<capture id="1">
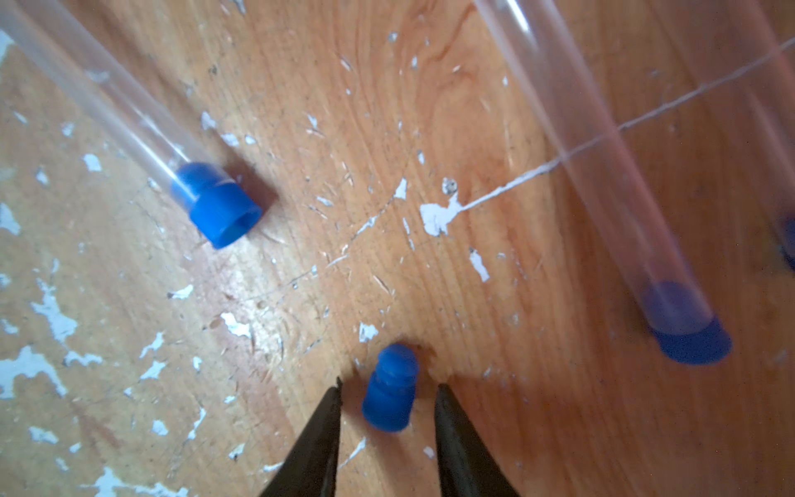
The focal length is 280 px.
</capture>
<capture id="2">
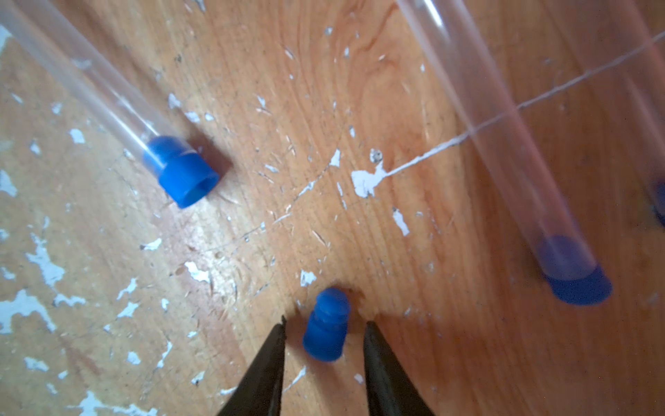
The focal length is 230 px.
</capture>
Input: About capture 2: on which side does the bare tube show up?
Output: right
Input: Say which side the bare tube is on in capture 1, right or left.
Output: right
